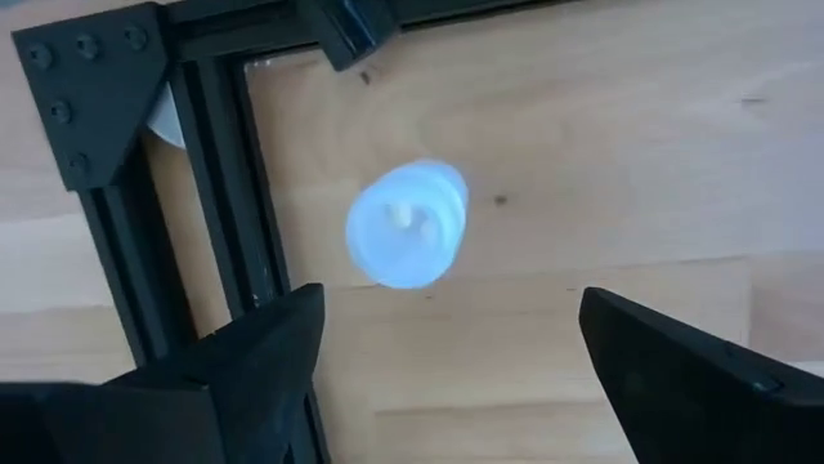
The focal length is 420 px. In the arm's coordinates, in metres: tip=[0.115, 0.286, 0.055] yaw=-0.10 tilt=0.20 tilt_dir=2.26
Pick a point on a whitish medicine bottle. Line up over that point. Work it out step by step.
Whitish medicine bottle: at (406, 241)
Spot straight below the gripper: (464, 248)
Offset right in the picture ≈ -0.014 m
Offset up in the picture ≈ 0.016 m
Picture right, in the arm's axes = (cos(yaw), sin(yaw)) = (cos(-0.10), sin(-0.10)) = (0.995, -0.100)
Picture up, in the arm's axes = (-sin(yaw), cos(yaw)) = (0.100, 0.995)
Move = offset right × picture right + offset up × picture up = -0.014 × (0.995, -0.100) + 0.016 × (0.100, 0.995) = (-0.012, 0.017) m
Goal = tip + move = (0.115, 0.286) + (-0.012, 0.017) = (0.103, 0.303) m
Length of the move = √((-0.012)² + 0.017²) = 0.021 m
Already lined up (within 0.02 m)? 0.021 ≥ 0.02, so no
